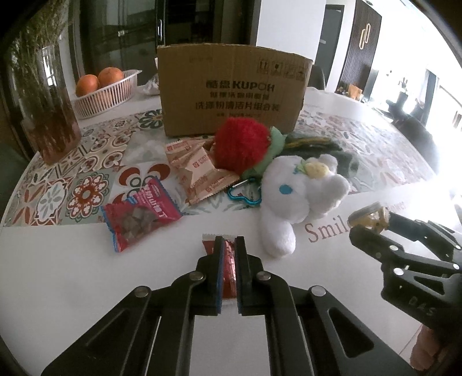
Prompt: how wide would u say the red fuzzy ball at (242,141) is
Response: Approx. 6.5 cm.

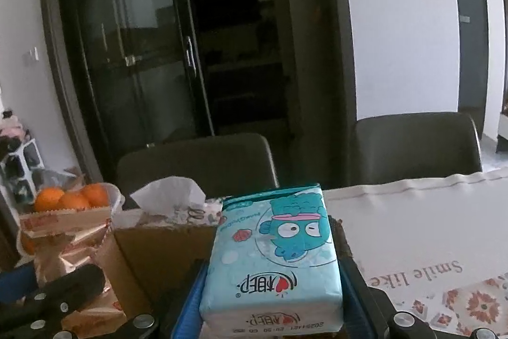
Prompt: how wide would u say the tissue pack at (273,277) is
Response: Approx. 4.9 cm.

